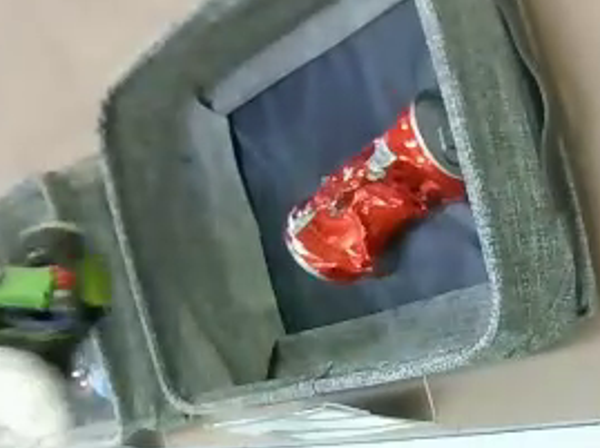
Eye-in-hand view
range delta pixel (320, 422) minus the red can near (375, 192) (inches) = 2.9
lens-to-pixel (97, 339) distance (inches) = 23.3
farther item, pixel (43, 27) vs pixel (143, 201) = pixel (43, 27)
